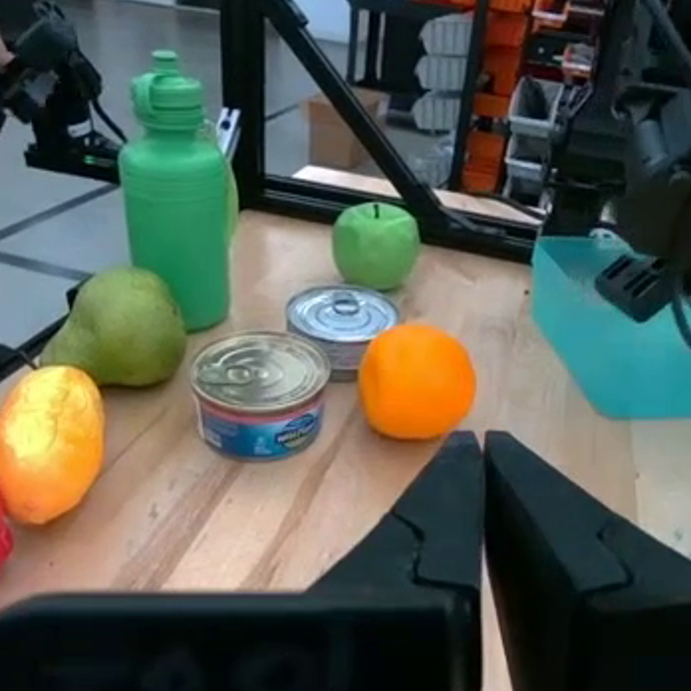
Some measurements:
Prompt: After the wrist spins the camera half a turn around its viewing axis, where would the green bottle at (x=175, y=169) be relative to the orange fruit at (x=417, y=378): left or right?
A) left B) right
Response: B

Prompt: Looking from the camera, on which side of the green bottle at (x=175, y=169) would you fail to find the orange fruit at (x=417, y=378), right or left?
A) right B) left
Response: B

